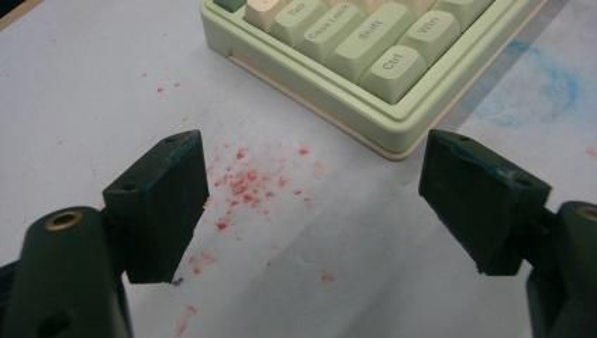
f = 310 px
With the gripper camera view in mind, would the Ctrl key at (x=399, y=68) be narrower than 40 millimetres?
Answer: Yes.
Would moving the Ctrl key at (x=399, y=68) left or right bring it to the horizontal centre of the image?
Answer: Left.
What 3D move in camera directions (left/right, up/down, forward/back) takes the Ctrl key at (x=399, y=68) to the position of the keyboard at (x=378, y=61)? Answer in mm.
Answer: Left 7 millimetres; up 4 millimetres; forward 5 millimetres.
